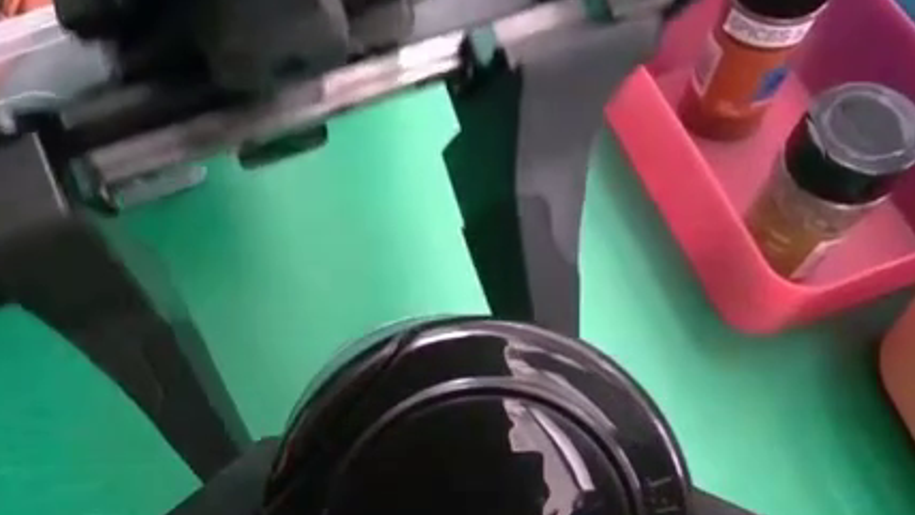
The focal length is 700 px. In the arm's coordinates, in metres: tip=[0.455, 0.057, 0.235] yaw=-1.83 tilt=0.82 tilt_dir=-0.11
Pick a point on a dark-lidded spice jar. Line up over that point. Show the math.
Dark-lidded spice jar: pixel (860, 135)
Going straight down, the gripper lands at: (439, 469)
Offset right in the image ≈ 0.158 m
Offset up in the image ≈ 0.159 m
Image right, in the arm's axes = (cos(yaw), sin(yaw)) = (cos(-1.83), sin(-1.83)) = (-0.256, -0.967)
Image up, in the arm's axes = (-sin(yaw), cos(yaw)) = (0.967, -0.256)
Move = offset right × image right + offset up × image up = 0.158 × (-0.256, -0.967) + 0.159 × (0.967, -0.256) = (0.113, -0.193) m
Goal = tip + move = (0.455, 0.057) + (0.113, -0.193) = (0.568, -0.136) m
Distance to move = √(0.113² + (-0.193)²) = 0.224 m
Lined up before moving (within 0.02 m)? 0.224 ≥ 0.02, so no
